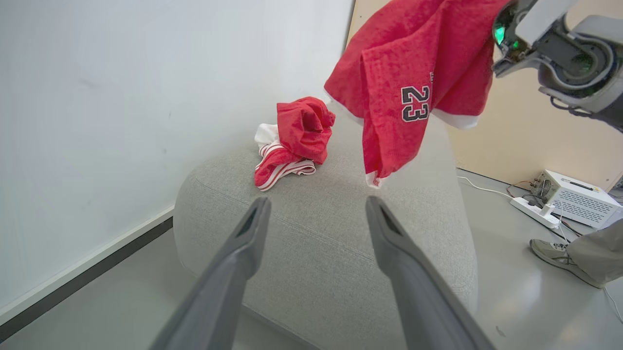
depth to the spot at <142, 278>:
542 millimeters.
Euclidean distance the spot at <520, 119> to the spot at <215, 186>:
1524 millimeters.
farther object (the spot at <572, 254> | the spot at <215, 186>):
The spot at <572, 254>.
